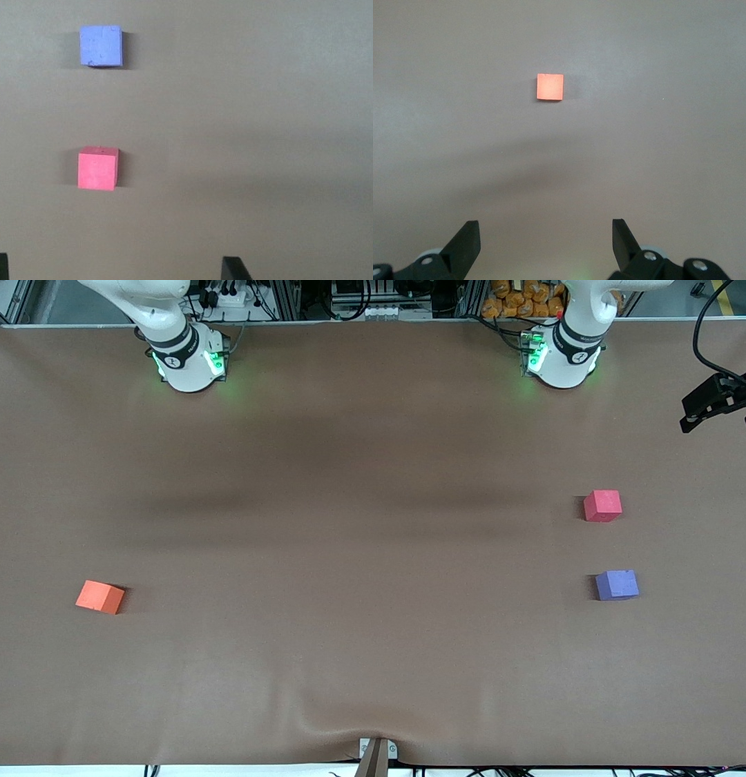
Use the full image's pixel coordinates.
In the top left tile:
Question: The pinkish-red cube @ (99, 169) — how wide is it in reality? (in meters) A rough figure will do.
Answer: 0.07 meters.

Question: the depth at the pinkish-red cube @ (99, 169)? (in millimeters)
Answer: 589 millimeters.

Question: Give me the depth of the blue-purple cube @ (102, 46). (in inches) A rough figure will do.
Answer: 22 inches.

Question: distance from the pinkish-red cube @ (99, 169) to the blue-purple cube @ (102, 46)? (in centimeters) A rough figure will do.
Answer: 19 centimeters.

